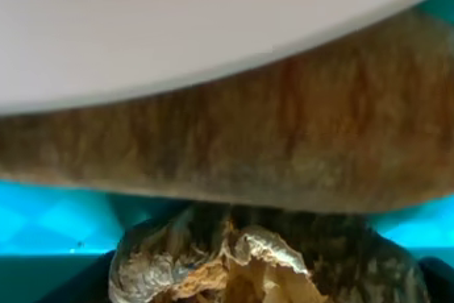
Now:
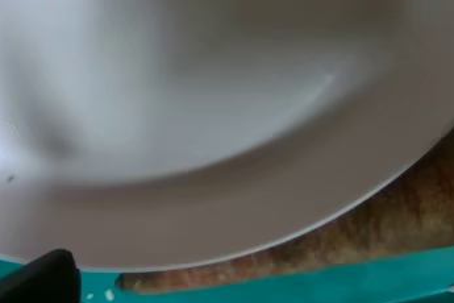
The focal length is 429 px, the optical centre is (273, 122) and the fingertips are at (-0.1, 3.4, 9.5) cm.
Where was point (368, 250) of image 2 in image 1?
[169, 179]
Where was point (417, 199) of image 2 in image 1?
[301, 116]
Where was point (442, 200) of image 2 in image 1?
[344, 131]
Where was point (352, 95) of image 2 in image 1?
out of view
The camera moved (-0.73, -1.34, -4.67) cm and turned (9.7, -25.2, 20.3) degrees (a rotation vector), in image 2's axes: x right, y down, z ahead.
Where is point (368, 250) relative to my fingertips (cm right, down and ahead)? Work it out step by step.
In image 1: (169, 179)
Lens distortion: small
Without the rotation = (169, 179) rotated by (-9.7, 25.2, -20.3) degrees = (398, 255)
Disparity in x = 398 - 368 = 30 px
Pixels from centre = 398 - 273 = 125 px
Depth = (focal length · move right - pixels from centre · move ahead) / disparity = (429 · (-0.73) - 125 · (-4.67)) / 30 = (-313.17 - (-583.75)) / 30 = 270.58 / 30 = 9.0 cm
Right of the camera = (x - centre x) · depth / focal length = (368 - 273) · 9.0 / 429 = 2.0 cm
Down from the camera = (y - centre y) · depth / focal length = (250 - 122) · 9.0 / 429 = 2.7 cm
Offset = (right, down, depth) - fingertips = (2.0, 2.7, 9.0) - (-0.1, 3.4, 9.5) = (2.1, -0.7, -0.5) cm
Between the fingers? maybe
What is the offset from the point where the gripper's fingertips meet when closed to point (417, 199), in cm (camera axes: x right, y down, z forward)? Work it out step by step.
In image 1: (301, 116)
Lens distortion: small
Without the rotation = (301, 116) rotated by (-9.7, 25.2, -20.3) degrees = (517, 145)
Disparity in x = 517 - 417 = 100 px
Pixels from centre = 517 - 273 = 244 px
Depth = (focal length · move right - pixels from centre · move ahead) / disparity = (429 · (-0.73) - 244 · (-4.67)) / 100 = (-313.17 - (-1139.48)) / 100 = 826.31 / 100 = 8.3 cm
Right of the camera = (x - centre x) · depth / focal length = (417 - 273) · 8.3 / 429 = 2.8 cm
Down from the camera = (y - centre y) · depth / focal length = (199 - 122) · 8.3 / 429 = 1.5 cm
Offset = (right, down, depth) - fingertips = (2.8, 1.5, 8.3) - (-0.1, 3.4, 9.5) = (2.9, -1.9, -1.2) cm
Between the fingers? no
